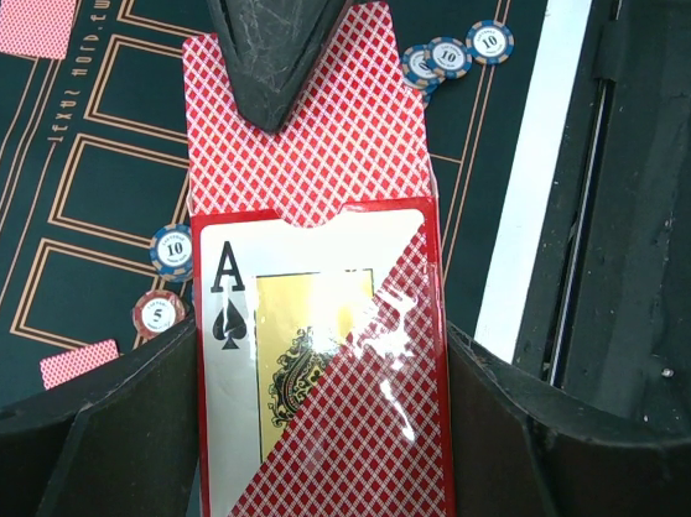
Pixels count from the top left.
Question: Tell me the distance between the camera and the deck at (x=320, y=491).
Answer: It's about 11.8 cm away.

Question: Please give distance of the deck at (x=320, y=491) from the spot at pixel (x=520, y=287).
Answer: Close to 30.6 cm.

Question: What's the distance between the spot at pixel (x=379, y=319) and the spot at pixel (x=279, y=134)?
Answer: Just about 5.6 cm.

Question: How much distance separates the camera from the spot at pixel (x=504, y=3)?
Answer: 42.1 cm.

